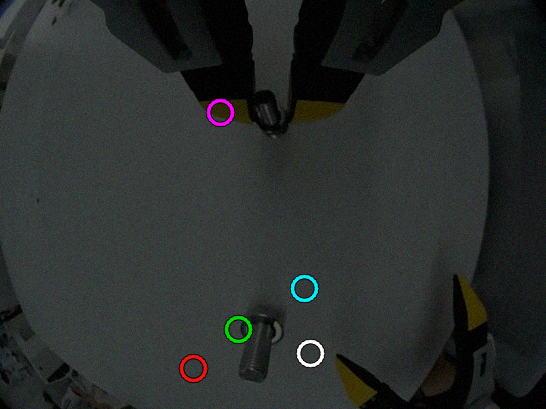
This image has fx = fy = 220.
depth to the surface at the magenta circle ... 9 cm.
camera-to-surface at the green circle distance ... 18 cm.
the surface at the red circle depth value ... 19 cm.
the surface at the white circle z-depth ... 17 cm.
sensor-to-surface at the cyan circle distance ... 16 cm.
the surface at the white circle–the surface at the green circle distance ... 7 cm.
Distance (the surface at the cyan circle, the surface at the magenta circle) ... 14 cm.
